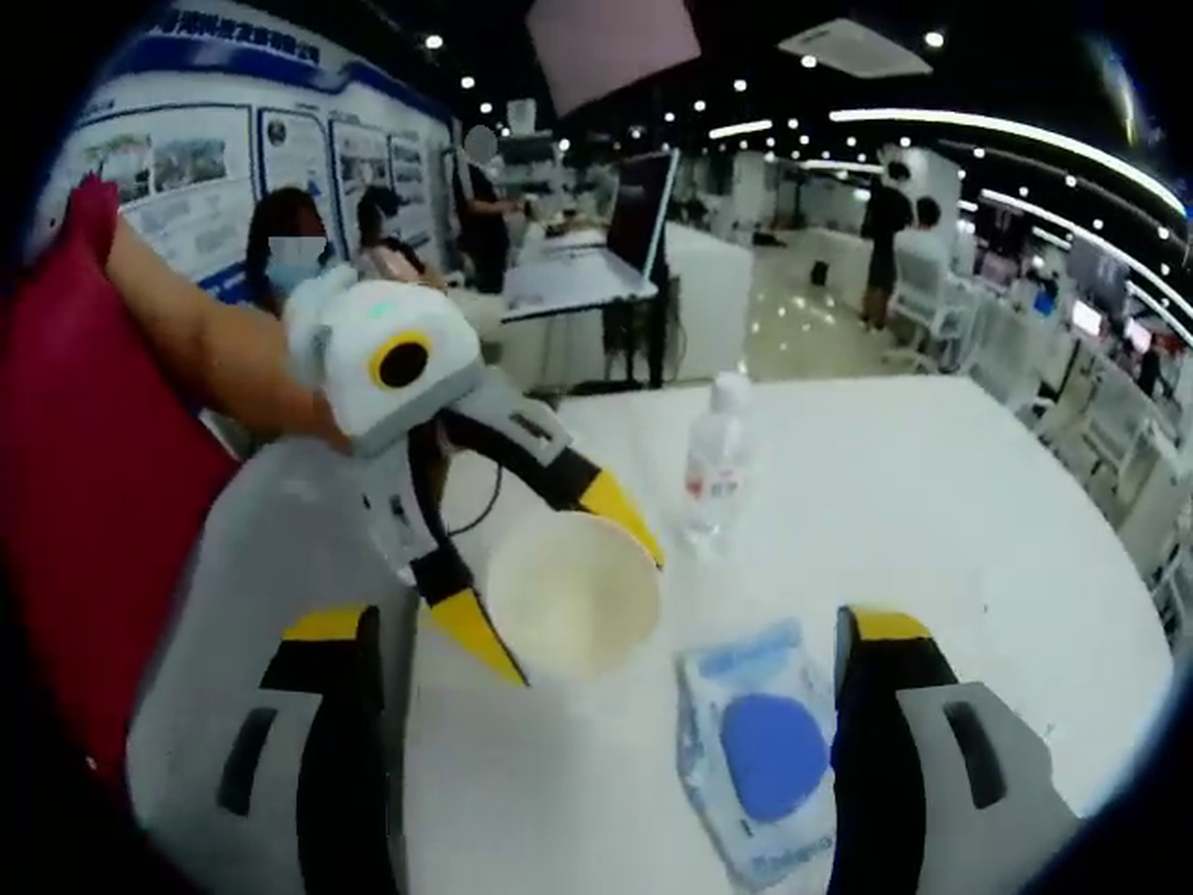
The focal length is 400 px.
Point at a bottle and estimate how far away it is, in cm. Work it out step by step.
Pixel: (718, 446)
Edges: (689, 455), (748, 463)
Size in pixels = sqrt((748 - 689)^2 + (463 - 455)^2) = 60 px
Actual size: about 5.2 cm
Distance = focal length * actual size / size in pixels = 400 * 5.2 / 60 = 34.7 cm
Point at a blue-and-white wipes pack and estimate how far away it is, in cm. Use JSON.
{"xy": [755, 707], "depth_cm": 23.5}
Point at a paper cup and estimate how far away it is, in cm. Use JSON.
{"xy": [573, 578], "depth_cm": 15.3}
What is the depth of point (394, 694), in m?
0.25
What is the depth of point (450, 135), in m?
3.57
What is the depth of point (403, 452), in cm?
17.3
